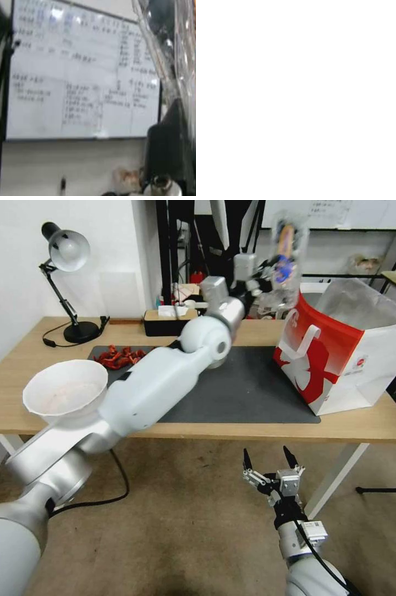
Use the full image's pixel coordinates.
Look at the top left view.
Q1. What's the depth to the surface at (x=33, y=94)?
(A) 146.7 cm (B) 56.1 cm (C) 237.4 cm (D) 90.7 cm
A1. C

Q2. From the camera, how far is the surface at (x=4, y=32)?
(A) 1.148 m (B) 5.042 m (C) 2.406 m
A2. A

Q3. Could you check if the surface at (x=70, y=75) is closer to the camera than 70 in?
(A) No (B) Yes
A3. A

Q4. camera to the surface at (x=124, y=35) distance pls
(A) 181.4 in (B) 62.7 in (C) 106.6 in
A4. C

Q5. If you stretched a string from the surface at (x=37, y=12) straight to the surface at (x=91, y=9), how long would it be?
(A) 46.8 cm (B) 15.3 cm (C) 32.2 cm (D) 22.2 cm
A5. A

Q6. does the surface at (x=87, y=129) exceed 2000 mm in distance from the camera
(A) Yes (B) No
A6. A

